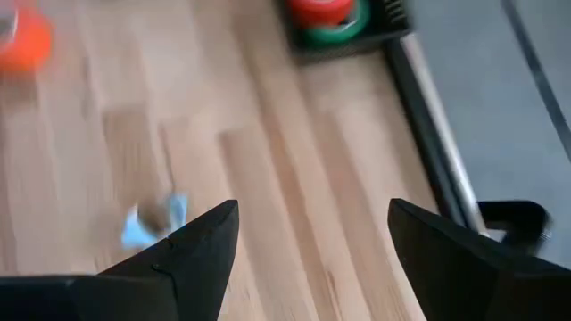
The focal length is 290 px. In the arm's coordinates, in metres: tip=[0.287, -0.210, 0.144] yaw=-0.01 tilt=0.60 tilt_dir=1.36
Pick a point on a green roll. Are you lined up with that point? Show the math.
Green roll: at (324, 35)
Going straight down, the gripper lands at: (278, 219)
Gap right in the picture ≈ 0.037 m
Gap up in the picture ≈ 0.166 m
Picture right, in the arm's axes = (cos(yaw), sin(yaw)) = (cos(-0.01), sin(-0.01)) = (1.000, -0.010)
Picture up, in the arm's axes = (-sin(yaw), cos(yaw)) = (0.010, 1.000)
Move = gap right × picture right + gap up × picture up = 0.037 × (1.000, -0.010) + 0.166 × (0.010, 1.000) = (0.039, 0.166) m
New position = tip + move = (0.287, -0.210) + (0.039, 0.166) = (0.326, -0.044) m
Length of the move = √(0.039² + 0.166²) = 0.171 m
Lined up (within 0.02 m)? 0.171 ≥ 0.02, so no
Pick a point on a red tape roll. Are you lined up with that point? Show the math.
Red tape roll: at (316, 12)
Going straight down, the gripper lands at: (278, 219)
Gap right in the picture ≈ 0.026 m
Gap up in the picture ≈ 0.175 m
Picture right, in the arm's axes = (cos(yaw), sin(yaw)) = (cos(-0.01), sin(-0.01)) = (1.000, -0.010)
Picture up, in the arm's axes = (-sin(yaw), cos(yaw)) = (0.010, 1.000)
Move = gap right × picture right + gap up × picture up = 0.026 × (1.000, -0.010) + 0.175 × (0.010, 1.000) = (0.028, 0.175) m
New position = tip + move = (0.287, -0.210) + (0.028, 0.175) = (0.315, -0.035) m
Length of the move = √(0.028² + 0.175²) = 0.177 m
Lined up (within 0.02 m)? 0.177 ≥ 0.02, so no
